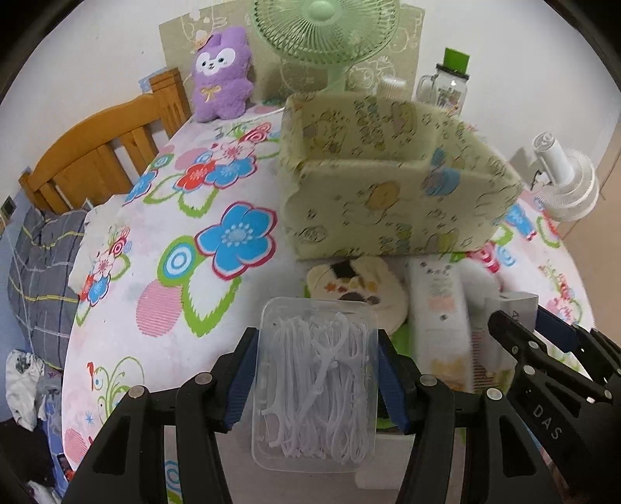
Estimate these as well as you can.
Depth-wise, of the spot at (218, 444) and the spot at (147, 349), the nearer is the spot at (218, 444).
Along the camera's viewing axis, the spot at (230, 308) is 18.7 cm out.
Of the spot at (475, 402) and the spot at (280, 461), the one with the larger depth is the spot at (280, 461).
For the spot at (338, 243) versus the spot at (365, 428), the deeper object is the spot at (338, 243).
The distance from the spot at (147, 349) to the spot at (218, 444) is 10.2 cm.
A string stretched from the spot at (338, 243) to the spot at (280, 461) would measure 15.5 cm.
